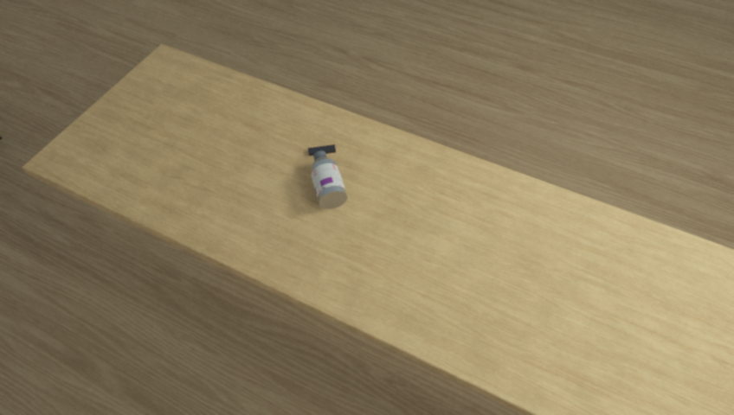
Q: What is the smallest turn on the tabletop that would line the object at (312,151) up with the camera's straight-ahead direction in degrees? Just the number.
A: 81
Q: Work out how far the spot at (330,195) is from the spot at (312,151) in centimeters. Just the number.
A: 17
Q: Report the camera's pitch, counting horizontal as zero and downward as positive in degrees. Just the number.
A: 56
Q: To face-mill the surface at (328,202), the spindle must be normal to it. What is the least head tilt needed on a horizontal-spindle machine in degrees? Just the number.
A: 0
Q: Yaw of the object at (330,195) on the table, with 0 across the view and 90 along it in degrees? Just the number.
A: 74
